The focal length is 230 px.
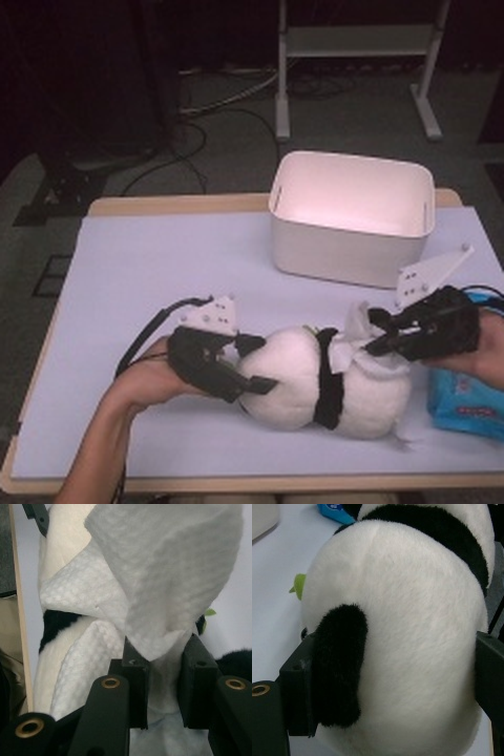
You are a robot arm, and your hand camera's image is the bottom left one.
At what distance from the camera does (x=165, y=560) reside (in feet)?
0.222

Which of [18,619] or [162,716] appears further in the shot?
[18,619]

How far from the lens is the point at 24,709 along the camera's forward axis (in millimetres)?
360

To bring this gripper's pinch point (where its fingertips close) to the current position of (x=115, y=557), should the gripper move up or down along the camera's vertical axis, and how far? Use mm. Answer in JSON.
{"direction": "up", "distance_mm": 32}

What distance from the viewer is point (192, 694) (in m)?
0.075

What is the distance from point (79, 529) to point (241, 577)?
0.216 meters

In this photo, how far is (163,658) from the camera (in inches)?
3.24

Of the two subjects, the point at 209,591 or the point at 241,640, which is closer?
the point at 209,591

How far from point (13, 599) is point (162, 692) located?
15.24 inches

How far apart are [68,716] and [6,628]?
357 millimetres

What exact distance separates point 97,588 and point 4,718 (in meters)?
0.319

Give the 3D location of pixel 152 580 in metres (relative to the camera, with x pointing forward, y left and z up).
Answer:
(0.070, -0.008, 0.015)

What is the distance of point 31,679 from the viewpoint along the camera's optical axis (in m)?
0.249

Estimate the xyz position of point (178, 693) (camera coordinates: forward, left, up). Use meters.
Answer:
(0.088, -0.020, -0.025)

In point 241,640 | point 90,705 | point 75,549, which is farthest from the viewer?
point 241,640

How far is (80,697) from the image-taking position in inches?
3.60

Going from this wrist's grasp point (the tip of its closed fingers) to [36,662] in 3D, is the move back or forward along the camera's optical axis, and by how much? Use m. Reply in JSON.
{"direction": "forward", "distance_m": 0.143}

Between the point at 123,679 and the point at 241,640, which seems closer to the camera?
the point at 123,679

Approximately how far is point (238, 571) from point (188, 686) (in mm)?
269

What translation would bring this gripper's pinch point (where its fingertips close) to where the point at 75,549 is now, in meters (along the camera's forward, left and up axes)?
(0.063, 0.052, 0.068)

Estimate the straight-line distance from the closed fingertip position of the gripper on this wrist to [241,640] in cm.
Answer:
18.4

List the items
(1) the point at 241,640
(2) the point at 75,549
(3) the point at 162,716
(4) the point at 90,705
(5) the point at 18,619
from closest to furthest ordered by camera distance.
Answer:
1. (4) the point at 90,705
2. (3) the point at 162,716
3. (2) the point at 75,549
4. (1) the point at 241,640
5. (5) the point at 18,619

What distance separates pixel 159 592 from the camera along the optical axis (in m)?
0.073

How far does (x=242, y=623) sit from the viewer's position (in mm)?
262

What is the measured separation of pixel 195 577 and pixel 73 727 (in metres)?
0.056

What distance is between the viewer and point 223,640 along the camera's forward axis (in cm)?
25.5

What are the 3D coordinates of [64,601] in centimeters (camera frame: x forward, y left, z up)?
(10.8, 2.9, 1.4)
